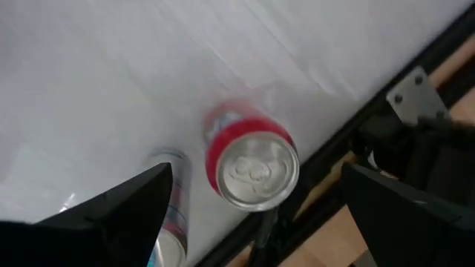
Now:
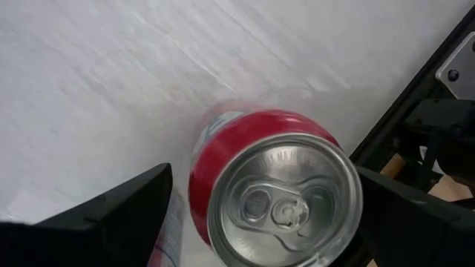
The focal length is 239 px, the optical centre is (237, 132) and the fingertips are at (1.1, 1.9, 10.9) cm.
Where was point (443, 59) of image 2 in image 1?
[393, 86]
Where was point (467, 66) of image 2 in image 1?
[409, 94]
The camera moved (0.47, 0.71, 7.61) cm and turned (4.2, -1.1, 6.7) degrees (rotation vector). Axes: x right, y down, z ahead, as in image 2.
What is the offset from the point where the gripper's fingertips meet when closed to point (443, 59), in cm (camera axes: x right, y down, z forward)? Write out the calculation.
Match in image 1: (393, 86)
Lens distortion: small
Corrected for the turn = (393, 86) rotated by (-4.2, 1.1, -6.7) degrees = (392, 85)
Shift in x = 392 − 443 = -51 px
Pixels from centre = 392 − 237 = 155 px
Depth = (focal length × move right − pixels from centre × move ahead) / shift = (239 × 0.47 − 155 × 7.61) / (-51) = (112.33 − 1179.55) / (-51) = -1067.22 / (-51) = 20.9 cm
Right of the camera ≈ 18.3 cm
Down from the camera ≈ -6.5 cm
From the fingertips = (right, down, depth) − fingertips = (18.3, -6.5, 20.9) − (1.1, 1.9, 10.9) = (17.2, -8.4, 10.0) cm
Would the fingertips close on that exact spot? no
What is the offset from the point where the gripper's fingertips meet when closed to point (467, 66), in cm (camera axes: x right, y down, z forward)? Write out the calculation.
Match in image 1: (409, 94)
Lens distortion: small
Corrected for the turn = (409, 94) rotated by (-4.2, 1.1, -6.7) degrees = (409, 91)
Shift in x = 409 − 467 = -58 px
Pixels from centre = 409 − 237 = 172 px
Depth = (focal length × move right − pixels from centre × move ahead) / shift = (239 × 0.47 − 172 × 7.61) / (-58) = (112.33 − 1308.92) / (-58) = -1196.59 / (-58) = 20.6 cm
Right of the camera ≈ 20.1 cm
Down from the camera ≈ -5.8 cm
From the fingertips = (right, down, depth) − fingertips = (20.1, -5.8, 20.6) − (1.1, 1.9, 10.9) = (19.0, -7.7, 9.7) cm
Would the fingertips close on that exact spot? no
